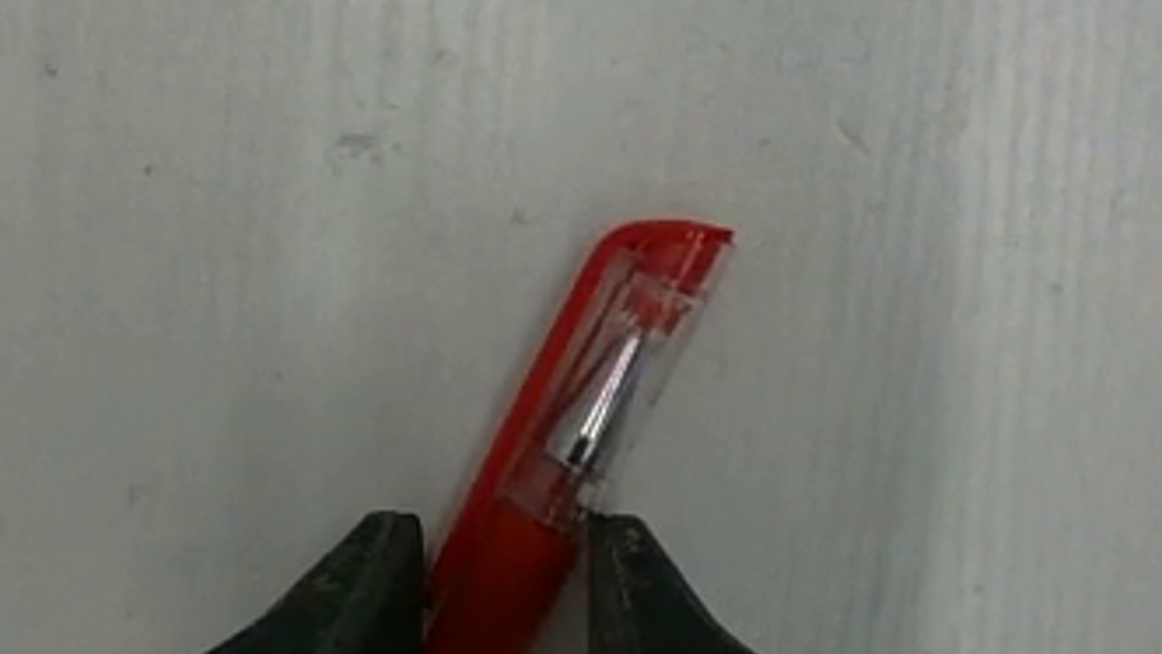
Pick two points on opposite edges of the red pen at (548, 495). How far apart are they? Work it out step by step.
Physical size: about 1.2 cm
Endpoints: (484, 463), (584, 513)
Size in pixels = sqrt((584 - 484)^2 + (513 - 463)^2) = 112 px
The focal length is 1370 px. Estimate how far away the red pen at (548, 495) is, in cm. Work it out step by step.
Distance = focal length * physical size / size in pixels = 1370 * 1.2 / 112 = 14.7 cm
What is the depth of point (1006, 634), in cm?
15.2
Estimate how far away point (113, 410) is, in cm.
14.7
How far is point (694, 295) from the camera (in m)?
0.145
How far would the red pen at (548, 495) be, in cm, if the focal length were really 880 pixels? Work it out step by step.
Distance = focal length * physical size / size in pixels = 880 * 1.2 / 112 = 9.4 cm
